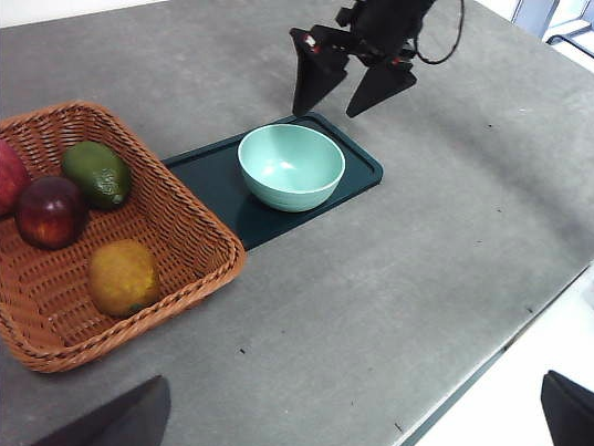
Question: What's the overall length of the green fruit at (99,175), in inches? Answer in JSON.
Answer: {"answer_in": 3.0}

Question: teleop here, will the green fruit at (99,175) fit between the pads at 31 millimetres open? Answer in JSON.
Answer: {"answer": false}

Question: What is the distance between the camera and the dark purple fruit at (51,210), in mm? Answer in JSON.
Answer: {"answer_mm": 450}

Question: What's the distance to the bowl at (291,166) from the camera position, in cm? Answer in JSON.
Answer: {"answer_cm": 63.0}

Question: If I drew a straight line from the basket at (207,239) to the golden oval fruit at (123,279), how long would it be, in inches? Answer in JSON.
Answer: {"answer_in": 3.3}

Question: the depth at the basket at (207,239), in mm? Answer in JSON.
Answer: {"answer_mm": 477}

